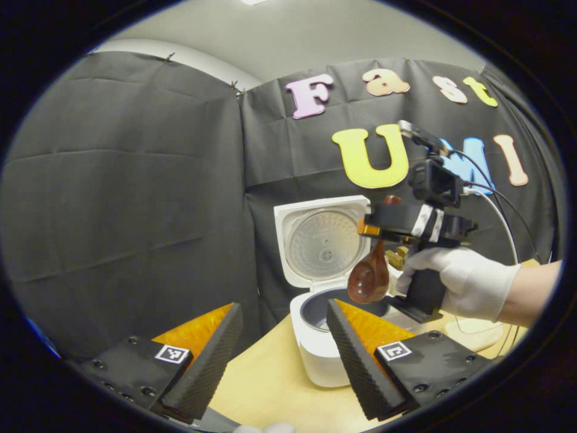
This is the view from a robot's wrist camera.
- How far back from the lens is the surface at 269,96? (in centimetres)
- The surface at 269,96 has a depth from the camera of 104.3 centimetres.
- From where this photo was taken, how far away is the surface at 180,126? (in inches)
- From the lens, the surface at 180,126 is about 28.1 inches away.
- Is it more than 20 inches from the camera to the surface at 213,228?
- Yep
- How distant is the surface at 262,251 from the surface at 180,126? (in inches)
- The vector from the surface at 180,126 to the surface at 262,251 has a length of 34.2 inches.
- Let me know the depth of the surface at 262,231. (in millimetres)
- The depth of the surface at 262,231 is 1038 millimetres.
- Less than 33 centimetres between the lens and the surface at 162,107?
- Nope
